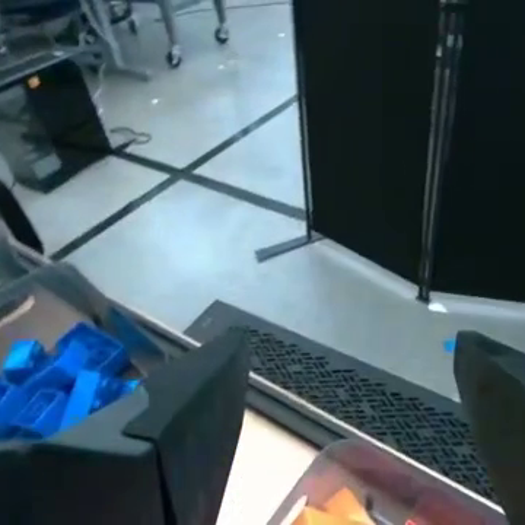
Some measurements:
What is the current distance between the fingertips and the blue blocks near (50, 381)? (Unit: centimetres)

~36 cm.

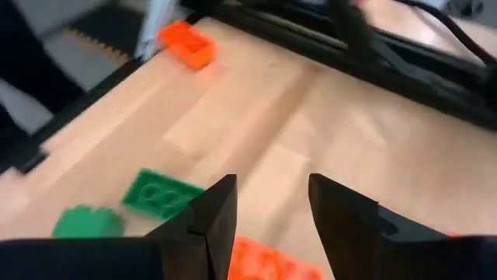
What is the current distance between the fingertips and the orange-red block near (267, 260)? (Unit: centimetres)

~9 cm.

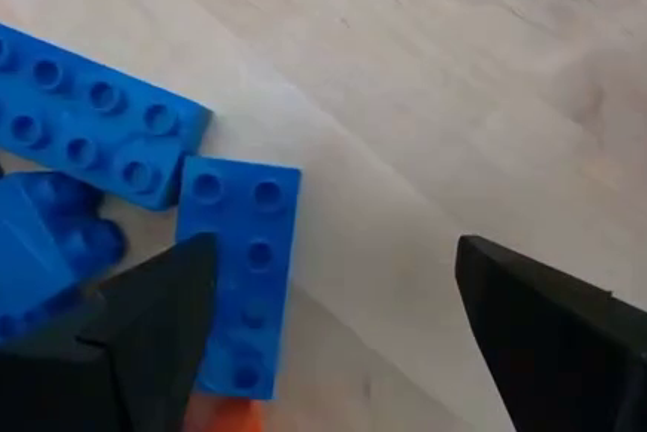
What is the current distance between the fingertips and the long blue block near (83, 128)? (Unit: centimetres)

~8 cm.

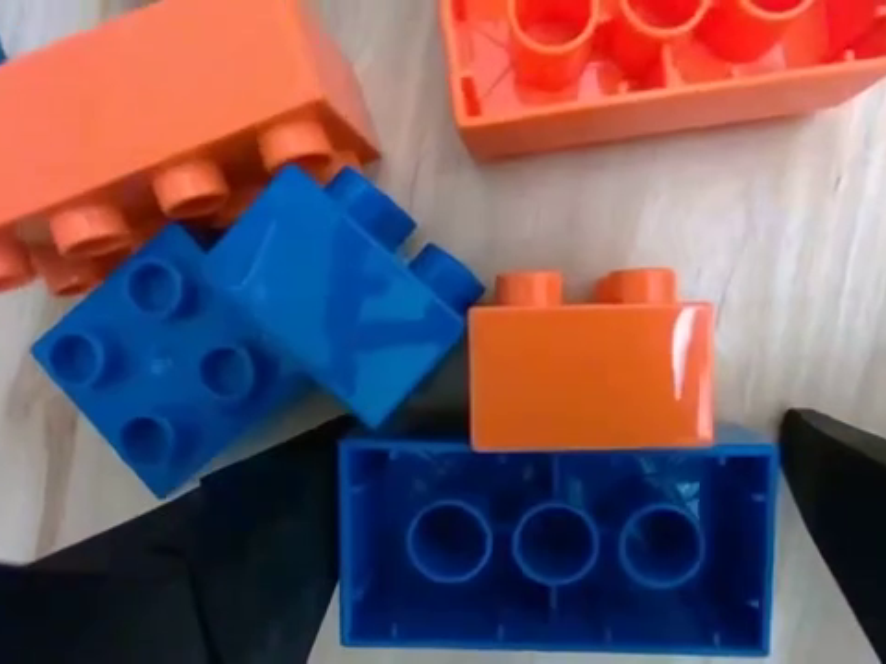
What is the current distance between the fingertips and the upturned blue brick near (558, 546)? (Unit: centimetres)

~3 cm.

